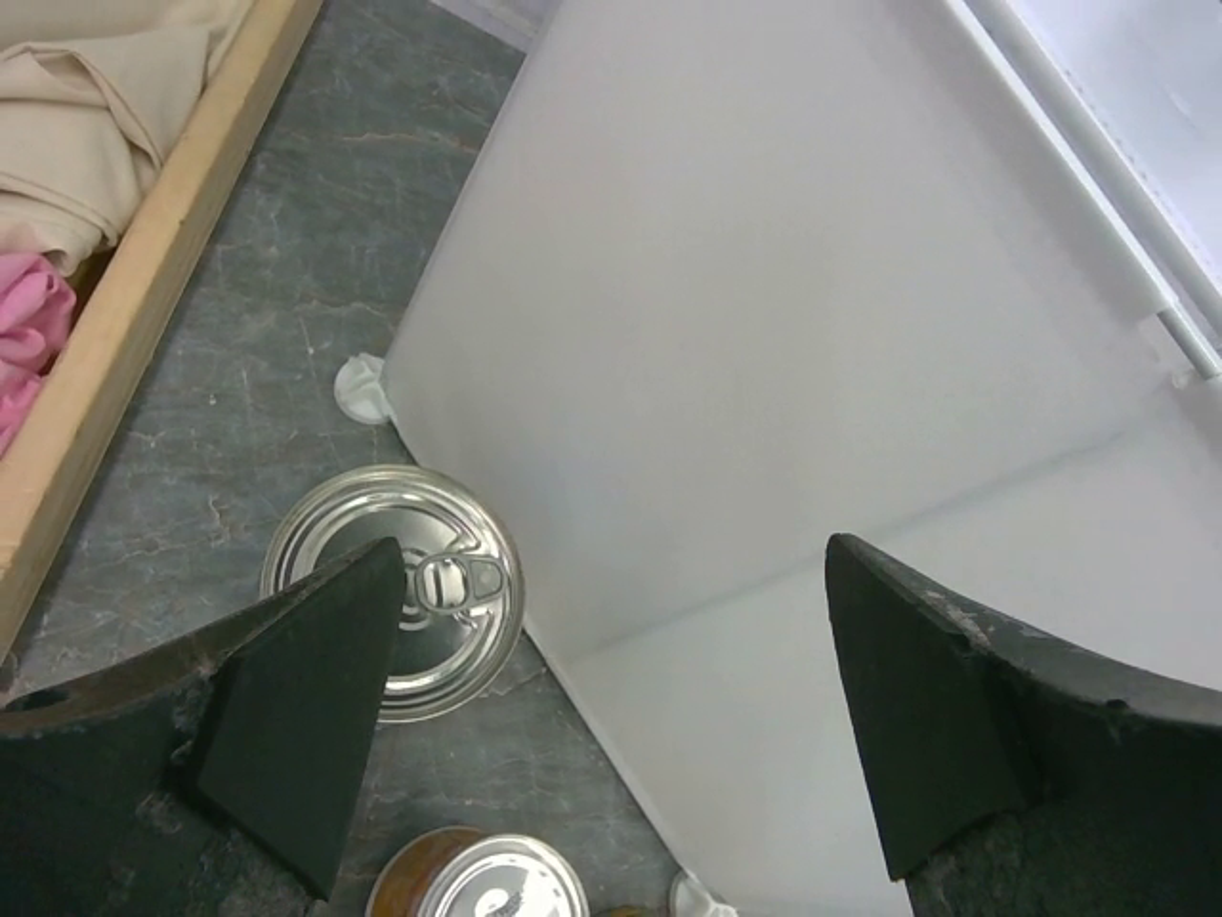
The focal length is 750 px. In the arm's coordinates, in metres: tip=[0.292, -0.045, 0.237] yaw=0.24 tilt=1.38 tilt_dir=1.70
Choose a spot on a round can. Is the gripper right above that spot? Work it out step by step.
Round can: pixel (461, 625)
Going straight down, the gripper lands at: (439, 663)
Error right in the image ≈ 0.006 m
Error up in the image ≈ 0.014 m
Image right, in the arm's axes = (cos(yaw), sin(yaw)) = (cos(0.24), sin(0.24)) = (0.971, 0.238)
Image up, in the arm's axes = (-sin(yaw), cos(yaw)) = (-0.238, 0.971)
Move = error right · image right + error up · image up = 0.006 · (0.971, 0.238) + 0.014 · (-0.238, 0.971) = (0.002, 0.015) m
New position = tip + move = (0.292, -0.045) + (0.002, 0.015) = (0.294, -0.030) m
Length of the move = √(0.002² + 0.015²) = 0.015 m
Lined up (within 0.02 m)? 0.015 < 0.02, so yes
